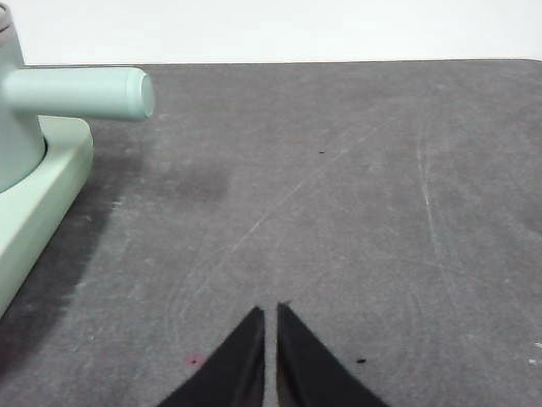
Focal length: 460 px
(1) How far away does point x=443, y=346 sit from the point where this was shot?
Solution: 10.0 inches
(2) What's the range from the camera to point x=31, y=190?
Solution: 11.3 inches
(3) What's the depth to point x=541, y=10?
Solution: 25.3 inches
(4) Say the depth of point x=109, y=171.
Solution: 16.3 inches
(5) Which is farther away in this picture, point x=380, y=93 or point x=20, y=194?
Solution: Point x=380, y=93
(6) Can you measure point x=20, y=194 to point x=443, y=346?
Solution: 10.3 inches
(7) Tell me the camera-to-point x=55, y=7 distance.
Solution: 25.3 inches
